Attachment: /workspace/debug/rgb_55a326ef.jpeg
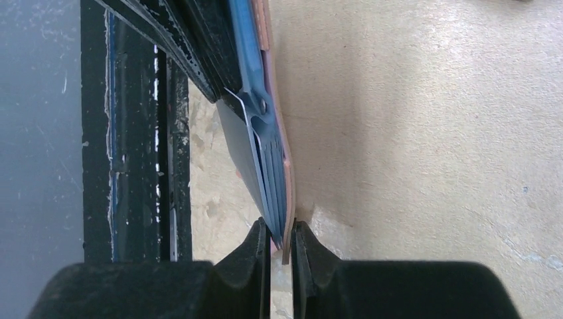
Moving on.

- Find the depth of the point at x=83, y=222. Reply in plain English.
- I'd say 0.306 m.
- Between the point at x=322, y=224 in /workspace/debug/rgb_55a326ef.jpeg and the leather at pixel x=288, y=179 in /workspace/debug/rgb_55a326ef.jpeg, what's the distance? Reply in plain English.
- Roughly 0.083 m.
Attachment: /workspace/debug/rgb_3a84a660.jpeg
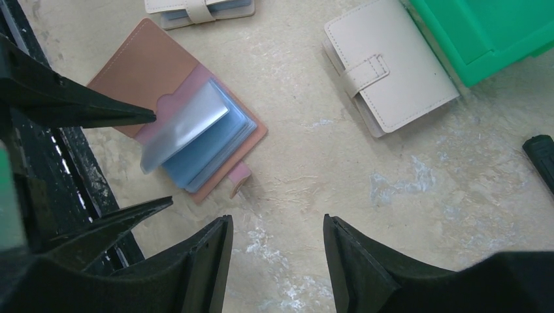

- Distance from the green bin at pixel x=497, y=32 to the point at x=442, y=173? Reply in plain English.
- About 0.114 m, straight-line.
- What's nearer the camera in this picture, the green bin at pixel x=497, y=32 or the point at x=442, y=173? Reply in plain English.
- The nearer one is the green bin at pixel x=497, y=32.
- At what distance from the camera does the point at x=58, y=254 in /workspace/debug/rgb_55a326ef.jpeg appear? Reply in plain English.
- Estimated at 0.331 m.
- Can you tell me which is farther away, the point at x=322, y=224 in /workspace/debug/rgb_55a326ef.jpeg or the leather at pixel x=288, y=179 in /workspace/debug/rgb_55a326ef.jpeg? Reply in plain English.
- The farther one is the point at x=322, y=224 in /workspace/debug/rgb_55a326ef.jpeg.
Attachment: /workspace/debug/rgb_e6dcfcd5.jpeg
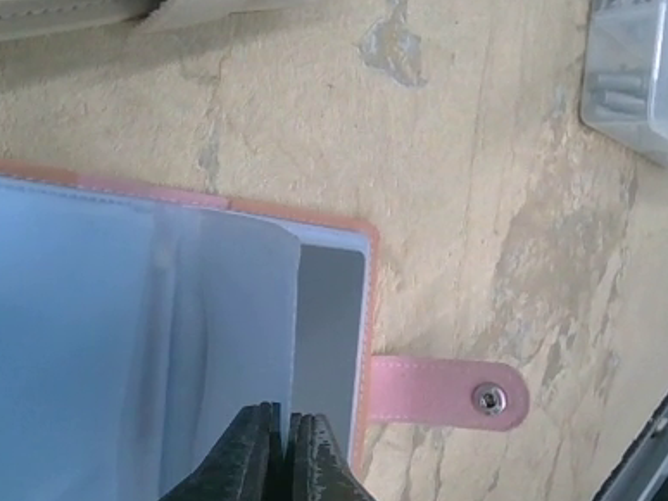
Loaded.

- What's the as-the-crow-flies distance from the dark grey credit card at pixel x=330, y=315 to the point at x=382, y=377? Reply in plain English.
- roughly 0.033 m
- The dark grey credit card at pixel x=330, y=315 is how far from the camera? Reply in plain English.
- Estimated at 0.216 m.
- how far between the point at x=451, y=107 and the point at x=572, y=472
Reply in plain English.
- About 0.201 m.
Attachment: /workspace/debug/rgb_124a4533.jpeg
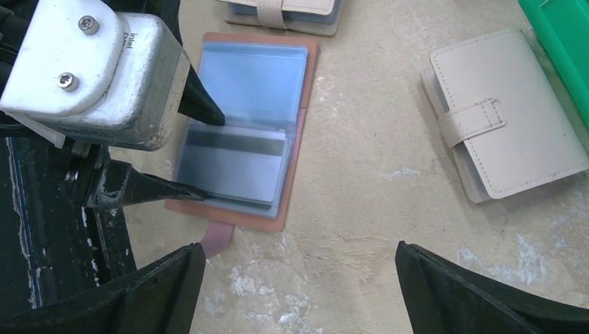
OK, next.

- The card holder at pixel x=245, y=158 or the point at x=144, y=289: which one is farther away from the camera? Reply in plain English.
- The card holder at pixel x=245, y=158 is the farther one.
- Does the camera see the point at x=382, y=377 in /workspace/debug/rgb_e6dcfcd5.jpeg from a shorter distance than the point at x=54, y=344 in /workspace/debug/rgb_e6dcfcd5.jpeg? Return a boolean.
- False
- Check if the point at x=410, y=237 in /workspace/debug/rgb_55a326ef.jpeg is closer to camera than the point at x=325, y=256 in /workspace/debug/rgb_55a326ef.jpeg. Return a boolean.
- False
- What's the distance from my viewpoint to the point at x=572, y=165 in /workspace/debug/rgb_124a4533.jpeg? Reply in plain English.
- The point at x=572, y=165 in /workspace/debug/rgb_124a4533.jpeg sits about 0.207 m away.
